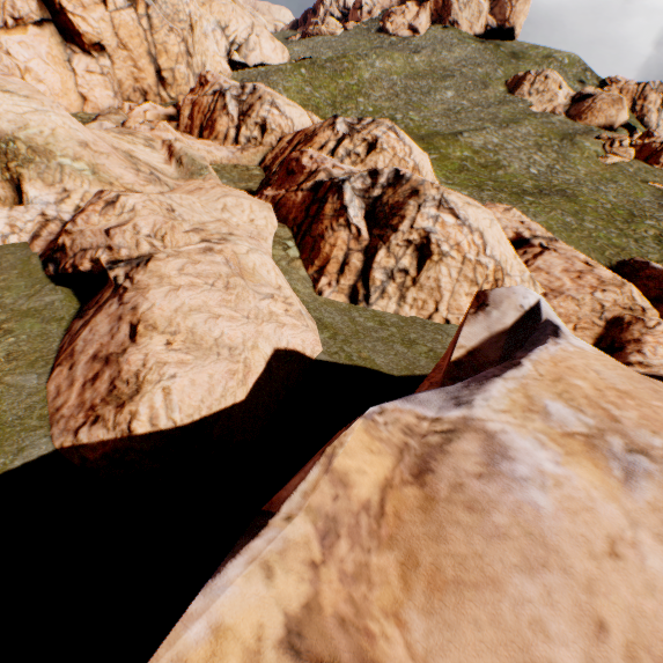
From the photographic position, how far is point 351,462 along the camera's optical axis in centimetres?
369

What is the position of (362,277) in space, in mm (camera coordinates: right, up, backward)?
(1609, 2842, -19702)

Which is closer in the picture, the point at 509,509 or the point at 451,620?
the point at 451,620

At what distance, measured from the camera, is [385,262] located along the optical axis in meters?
19.5

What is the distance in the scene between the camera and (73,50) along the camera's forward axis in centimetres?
4602

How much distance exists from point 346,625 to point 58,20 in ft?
219

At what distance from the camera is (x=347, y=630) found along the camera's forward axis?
2546mm

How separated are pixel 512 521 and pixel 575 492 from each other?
3.01ft

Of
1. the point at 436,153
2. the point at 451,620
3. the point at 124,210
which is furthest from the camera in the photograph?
the point at 436,153

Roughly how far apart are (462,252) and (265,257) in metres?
10.1

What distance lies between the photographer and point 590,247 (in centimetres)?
3290

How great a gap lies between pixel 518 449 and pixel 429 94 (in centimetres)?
8434

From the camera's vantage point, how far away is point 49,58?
1692 inches

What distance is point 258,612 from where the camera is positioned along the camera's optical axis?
6.92ft

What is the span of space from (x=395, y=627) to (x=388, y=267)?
17651mm

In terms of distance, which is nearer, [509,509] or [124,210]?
[509,509]

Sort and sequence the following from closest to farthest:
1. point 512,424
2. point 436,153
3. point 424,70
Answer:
point 512,424
point 436,153
point 424,70

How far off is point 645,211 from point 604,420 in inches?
1969

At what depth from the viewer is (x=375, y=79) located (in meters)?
72.6

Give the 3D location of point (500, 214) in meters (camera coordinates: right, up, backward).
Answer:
(12.38, 8.56, -28.05)

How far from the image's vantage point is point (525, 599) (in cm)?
324

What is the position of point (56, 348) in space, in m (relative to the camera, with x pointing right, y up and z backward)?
(-10.00, -0.64, -13.07)

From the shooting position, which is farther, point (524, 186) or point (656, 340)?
point (524, 186)
